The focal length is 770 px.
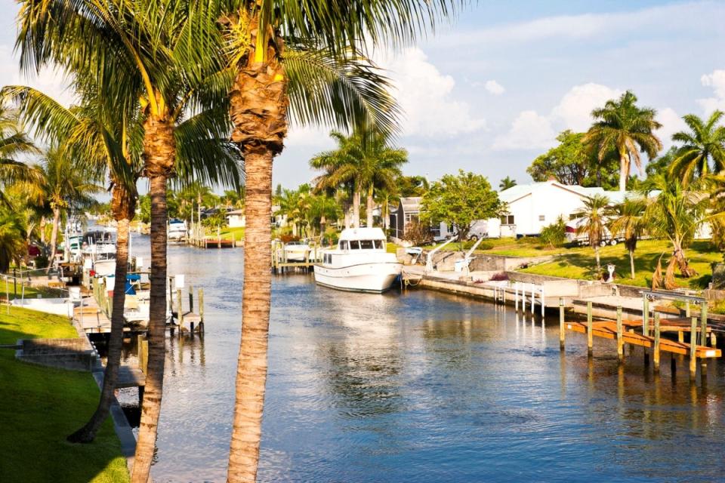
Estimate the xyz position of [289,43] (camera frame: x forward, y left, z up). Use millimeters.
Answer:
(11695, 1102, 2996)

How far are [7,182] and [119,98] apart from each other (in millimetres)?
24131

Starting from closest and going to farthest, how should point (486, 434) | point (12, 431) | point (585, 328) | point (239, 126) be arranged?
point (239, 126), point (12, 431), point (486, 434), point (585, 328)

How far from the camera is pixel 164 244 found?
45.2 feet

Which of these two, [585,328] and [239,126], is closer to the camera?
[239,126]

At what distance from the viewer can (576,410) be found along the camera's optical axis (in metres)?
25.3

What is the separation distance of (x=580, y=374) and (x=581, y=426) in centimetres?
724

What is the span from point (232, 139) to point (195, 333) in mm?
33710

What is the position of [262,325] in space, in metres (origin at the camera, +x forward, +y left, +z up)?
(8.56, 1.11, -0.93)

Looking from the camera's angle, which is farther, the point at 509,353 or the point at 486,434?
the point at 509,353

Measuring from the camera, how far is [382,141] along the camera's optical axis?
457 inches

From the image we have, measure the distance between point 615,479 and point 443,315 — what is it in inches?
1167

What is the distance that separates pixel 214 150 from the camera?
16281mm

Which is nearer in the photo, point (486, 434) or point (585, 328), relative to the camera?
point (486, 434)

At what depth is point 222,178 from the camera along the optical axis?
16500 mm

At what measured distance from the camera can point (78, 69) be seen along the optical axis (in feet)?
45.6

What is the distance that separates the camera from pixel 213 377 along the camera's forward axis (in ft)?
101

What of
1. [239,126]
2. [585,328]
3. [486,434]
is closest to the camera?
[239,126]

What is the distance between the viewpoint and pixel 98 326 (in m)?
34.0

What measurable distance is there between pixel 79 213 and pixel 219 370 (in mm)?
42274

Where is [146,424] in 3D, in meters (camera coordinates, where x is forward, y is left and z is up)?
(12.54, 3.51, -2.97)

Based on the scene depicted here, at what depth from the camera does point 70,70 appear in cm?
1377

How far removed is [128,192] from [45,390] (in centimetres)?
642
